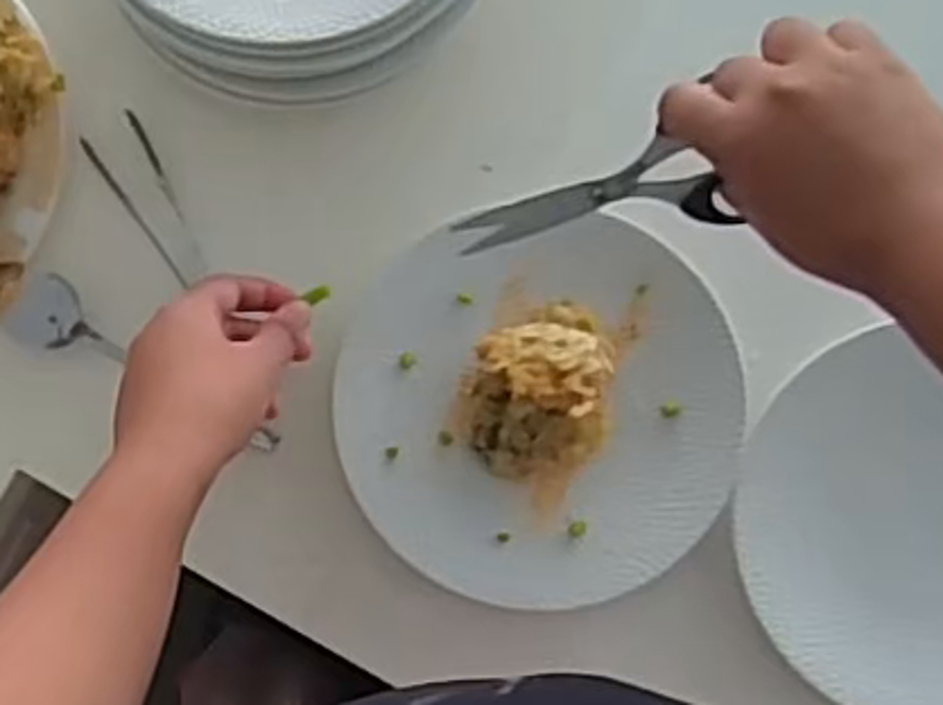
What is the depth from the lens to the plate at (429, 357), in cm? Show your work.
Opposite edges: (330, 414), (748, 414)
Physical span parallel to the image plane ≈ 21.0 cm
Span in pixels = 748 − 330 = 418 px
Focal length ≈ 1280 px
Depth = focal length × physical span / span in pixels = 1280 × 21.0 / 418 = 64.3 cm
